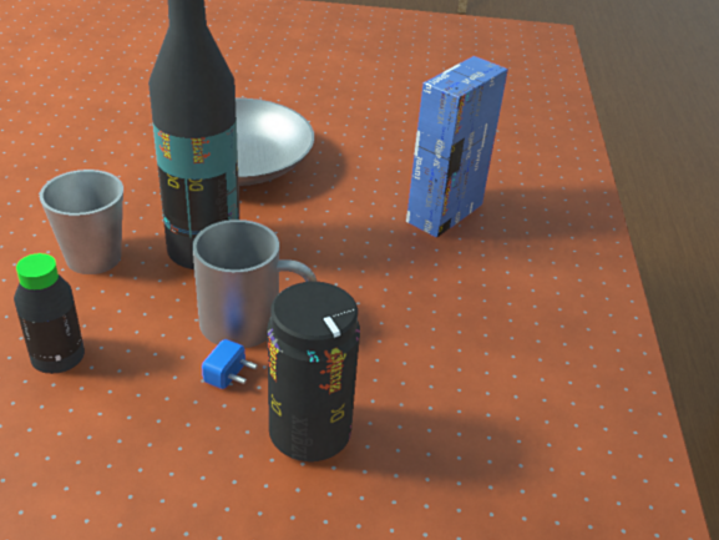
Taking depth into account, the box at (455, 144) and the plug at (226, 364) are 318 mm apart.
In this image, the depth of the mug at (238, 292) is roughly 688 mm.
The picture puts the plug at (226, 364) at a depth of 680 mm.
